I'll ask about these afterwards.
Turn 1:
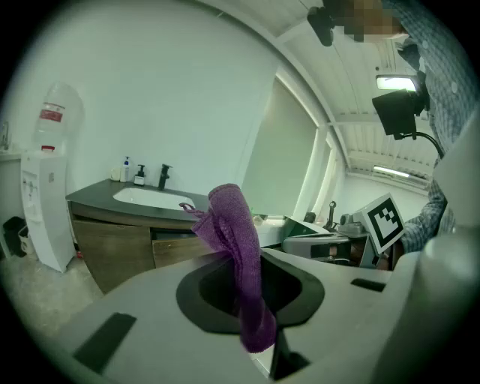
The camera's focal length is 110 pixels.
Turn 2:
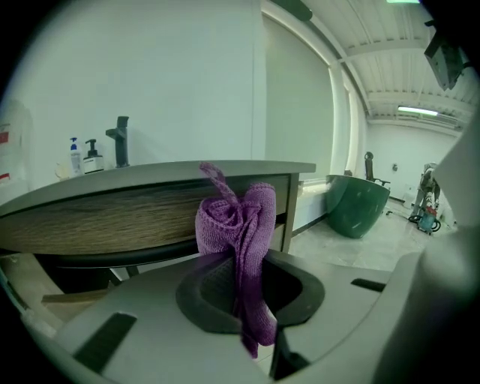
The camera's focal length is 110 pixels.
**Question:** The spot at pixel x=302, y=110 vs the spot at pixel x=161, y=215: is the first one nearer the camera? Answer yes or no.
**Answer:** no

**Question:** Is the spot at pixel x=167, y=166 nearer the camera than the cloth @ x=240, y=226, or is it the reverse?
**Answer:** the spot at pixel x=167, y=166

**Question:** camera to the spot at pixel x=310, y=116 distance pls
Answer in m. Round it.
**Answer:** 1.0 m

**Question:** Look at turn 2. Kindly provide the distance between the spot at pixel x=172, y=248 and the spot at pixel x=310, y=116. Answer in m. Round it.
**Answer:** 1.5 m

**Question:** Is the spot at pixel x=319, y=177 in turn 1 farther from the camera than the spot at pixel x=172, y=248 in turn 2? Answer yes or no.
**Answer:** yes

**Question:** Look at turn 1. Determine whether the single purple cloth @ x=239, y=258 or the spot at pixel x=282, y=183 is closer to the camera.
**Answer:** the single purple cloth @ x=239, y=258

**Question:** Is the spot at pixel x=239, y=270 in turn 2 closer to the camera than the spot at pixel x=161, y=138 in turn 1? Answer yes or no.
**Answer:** yes

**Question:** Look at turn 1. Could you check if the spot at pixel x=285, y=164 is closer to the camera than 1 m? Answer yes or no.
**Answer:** no

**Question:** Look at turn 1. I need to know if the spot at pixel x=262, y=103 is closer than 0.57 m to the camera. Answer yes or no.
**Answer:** no

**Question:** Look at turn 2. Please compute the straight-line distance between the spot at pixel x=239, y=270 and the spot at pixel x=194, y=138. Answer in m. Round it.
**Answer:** 0.6 m

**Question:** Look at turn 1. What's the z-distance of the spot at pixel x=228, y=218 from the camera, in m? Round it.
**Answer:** 0.1 m

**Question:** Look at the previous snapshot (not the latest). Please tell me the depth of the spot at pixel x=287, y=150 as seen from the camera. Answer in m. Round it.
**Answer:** 1.7 m

